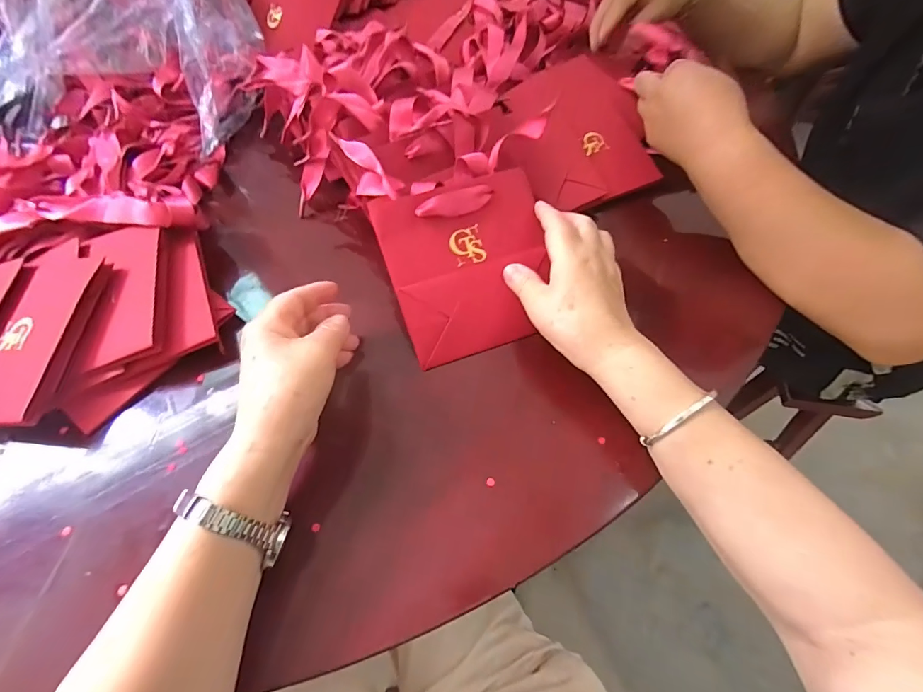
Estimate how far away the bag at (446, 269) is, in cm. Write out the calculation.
Opposite edges: (425, 192), (480, 352)
True size ≈ 14.2 cm
Size in pixels = √((480 − 425)² + (352 − 192)²) = 169 px
Focal length ≈ 410 px
Depth = focal length × true size / size in pixels = 410 × 14.2 / 169 = 34.4 cm
